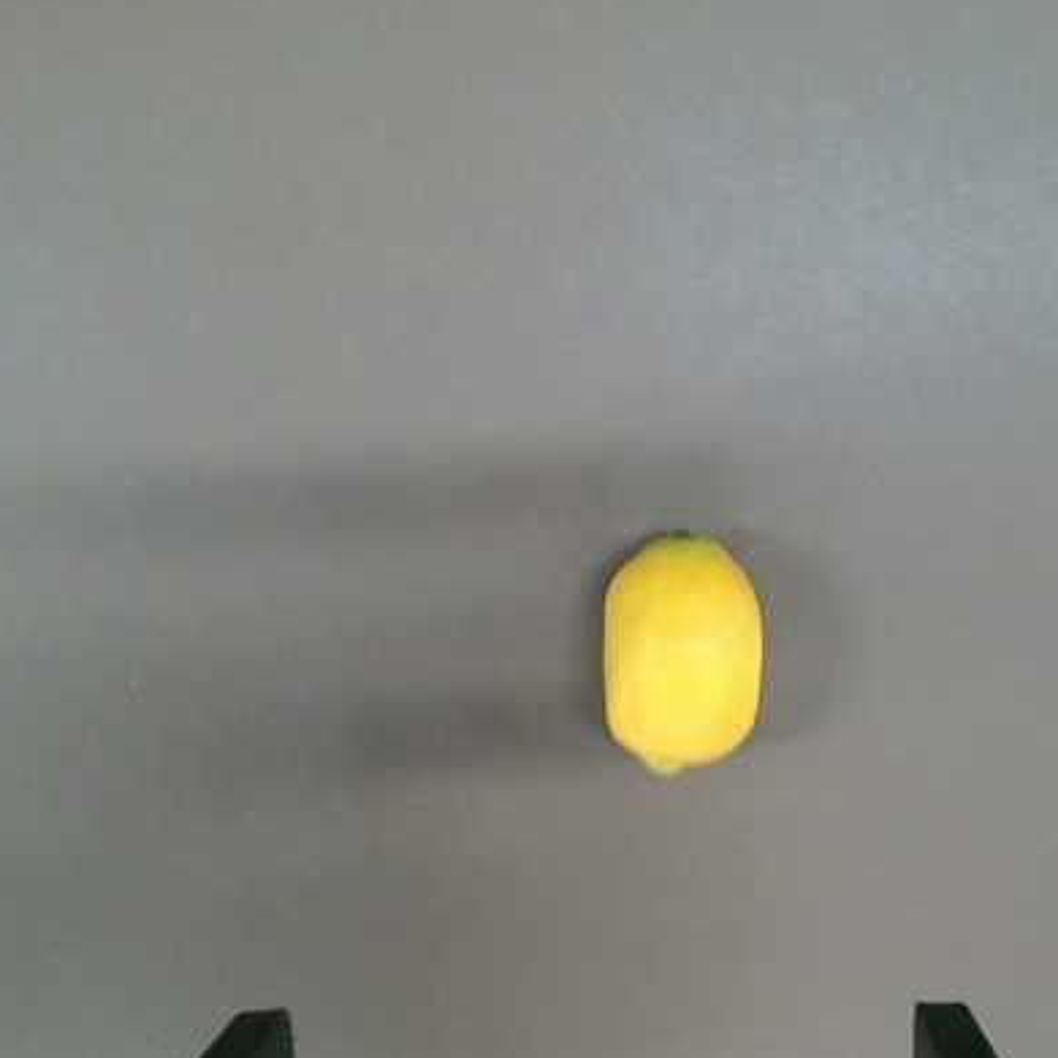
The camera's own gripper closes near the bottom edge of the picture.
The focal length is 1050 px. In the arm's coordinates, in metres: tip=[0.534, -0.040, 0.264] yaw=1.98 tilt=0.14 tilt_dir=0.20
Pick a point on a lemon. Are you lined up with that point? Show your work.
Lemon: at (682, 652)
Spot straight below the gripper: (655, 656)
Gap right in the picture ≈ 0.011 m
Gap up in the picture ≈ 0.002 m
Picture right, in the arm's axes = (cos(yaw), sin(yaw)) = (cos(1.98), sin(1.98)) = (-0.398, 0.917)
Picture up, in the arm's axes = (-sin(yaw), cos(yaw)) = (-0.917, -0.398)
Move = gap right · picture right + gap up · picture up = 0.011 · (-0.398, 0.917) + 0.002 · (-0.917, -0.398) = (-0.006, 0.009) m
Goal = tip + move = (0.534, -0.040) + (-0.006, 0.009) = (0.528, -0.031) m
Length of the move = √((-0.006)² + 0.009²) = 0.011 m
Lined up (within 0.02 m)? 0.011 < 0.02, so yes
